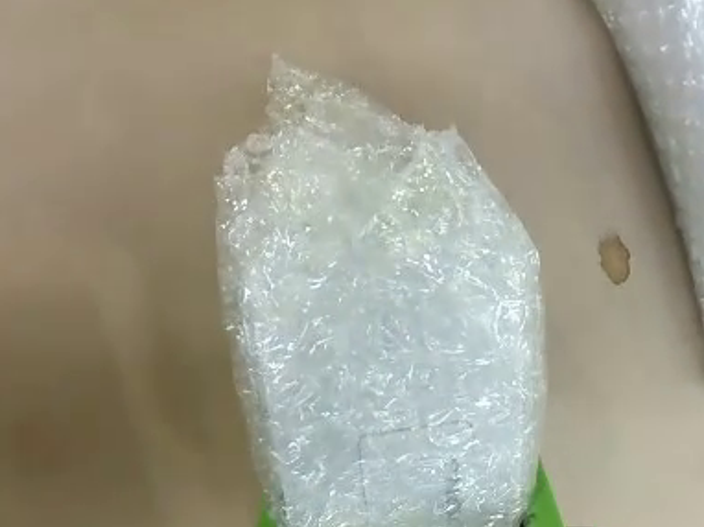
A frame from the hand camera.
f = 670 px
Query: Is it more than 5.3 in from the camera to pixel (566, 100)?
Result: yes
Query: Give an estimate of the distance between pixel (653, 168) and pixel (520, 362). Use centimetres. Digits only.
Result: 10.5
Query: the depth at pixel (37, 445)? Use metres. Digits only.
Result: 0.206
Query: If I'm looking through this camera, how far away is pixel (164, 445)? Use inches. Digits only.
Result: 8.1
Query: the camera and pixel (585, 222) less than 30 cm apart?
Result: yes
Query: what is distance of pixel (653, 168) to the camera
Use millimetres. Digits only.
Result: 186
